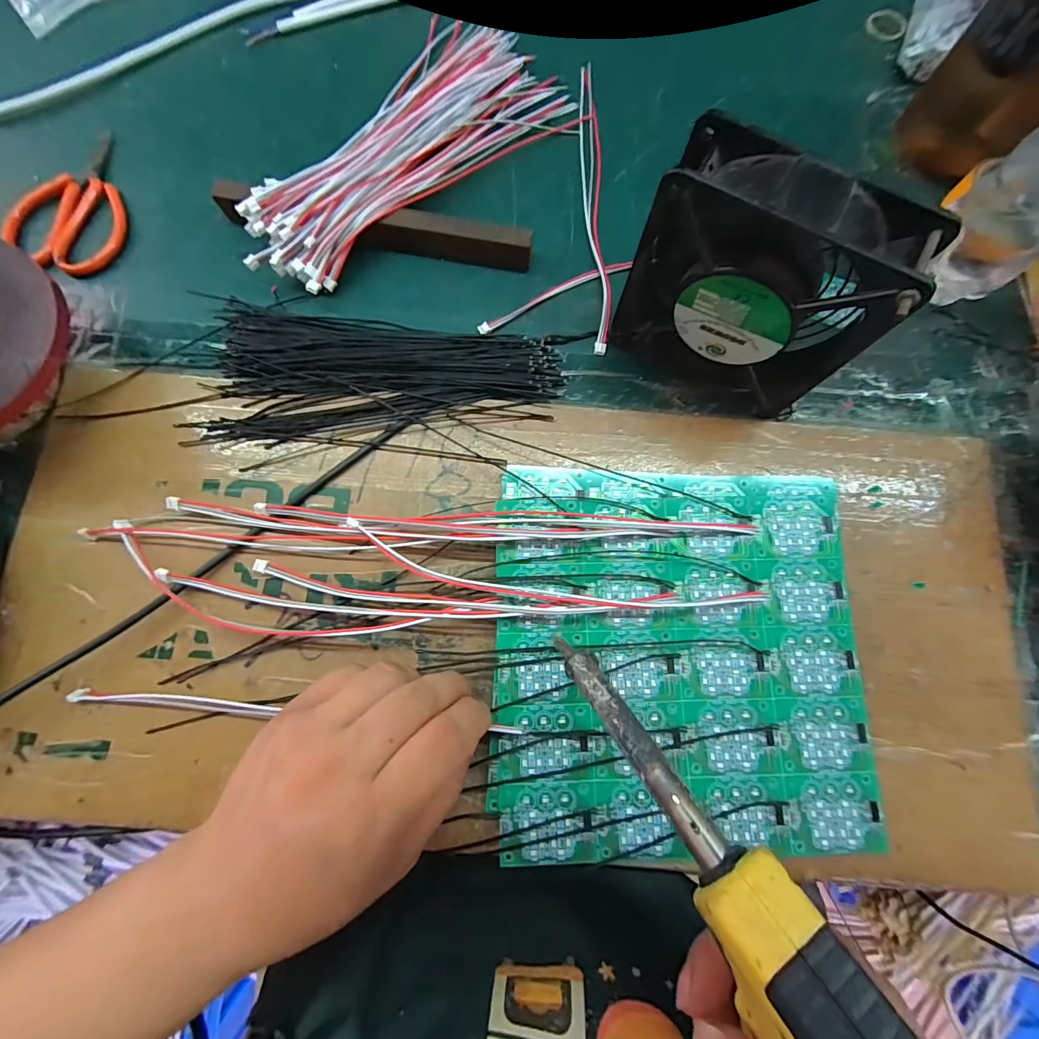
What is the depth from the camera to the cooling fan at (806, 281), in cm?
23.6
